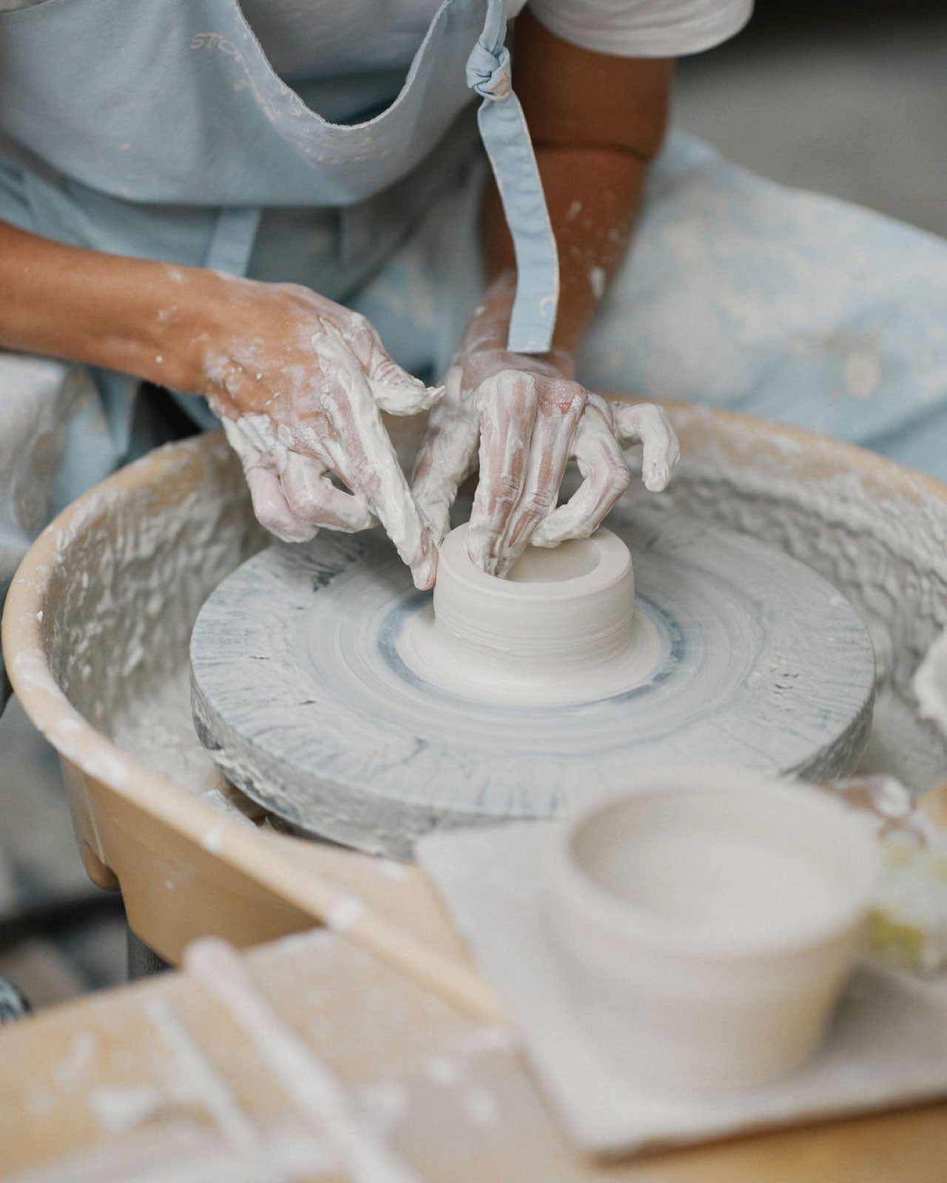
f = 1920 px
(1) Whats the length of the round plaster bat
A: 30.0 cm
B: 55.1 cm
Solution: A
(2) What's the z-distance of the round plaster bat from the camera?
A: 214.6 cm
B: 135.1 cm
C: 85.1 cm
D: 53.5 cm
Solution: C
